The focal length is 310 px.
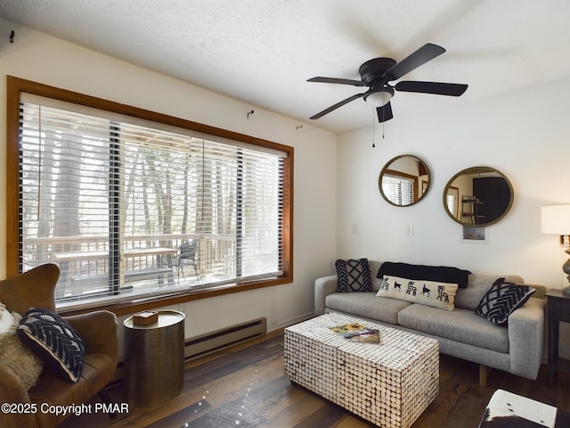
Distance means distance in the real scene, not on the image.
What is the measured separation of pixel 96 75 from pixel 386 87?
2217 mm

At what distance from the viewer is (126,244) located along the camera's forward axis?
2547 millimetres

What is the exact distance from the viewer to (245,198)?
3426 mm

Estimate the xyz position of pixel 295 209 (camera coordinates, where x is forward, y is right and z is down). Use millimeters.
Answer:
(3855, 128, -61)

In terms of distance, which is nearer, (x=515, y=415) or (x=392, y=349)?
(x=515, y=415)

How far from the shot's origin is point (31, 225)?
6.97 feet

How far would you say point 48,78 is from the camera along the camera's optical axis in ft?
7.05

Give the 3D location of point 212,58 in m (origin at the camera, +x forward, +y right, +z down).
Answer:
(2.42, -0.57, -1.22)

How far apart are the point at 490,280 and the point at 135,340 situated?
3070 millimetres

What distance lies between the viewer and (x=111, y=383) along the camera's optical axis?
2.32 metres

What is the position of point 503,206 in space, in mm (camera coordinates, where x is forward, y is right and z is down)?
(3029, 2148, -74)

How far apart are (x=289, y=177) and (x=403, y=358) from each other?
2.39 metres

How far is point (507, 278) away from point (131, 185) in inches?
135

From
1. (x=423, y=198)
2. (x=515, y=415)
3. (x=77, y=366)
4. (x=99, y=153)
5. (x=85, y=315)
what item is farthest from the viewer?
(x=423, y=198)

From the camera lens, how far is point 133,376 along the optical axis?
82.7 inches

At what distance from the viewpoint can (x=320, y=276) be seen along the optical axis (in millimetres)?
4168

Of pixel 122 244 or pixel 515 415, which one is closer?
pixel 515 415

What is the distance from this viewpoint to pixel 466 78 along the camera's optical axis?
2730 millimetres

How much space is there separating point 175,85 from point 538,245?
3629 millimetres

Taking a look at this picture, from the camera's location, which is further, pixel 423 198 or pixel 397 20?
pixel 423 198

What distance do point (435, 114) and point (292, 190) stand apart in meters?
1.85

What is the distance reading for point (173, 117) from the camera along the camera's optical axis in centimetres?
277

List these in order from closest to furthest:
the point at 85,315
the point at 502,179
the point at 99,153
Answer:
the point at 85,315 → the point at 99,153 → the point at 502,179
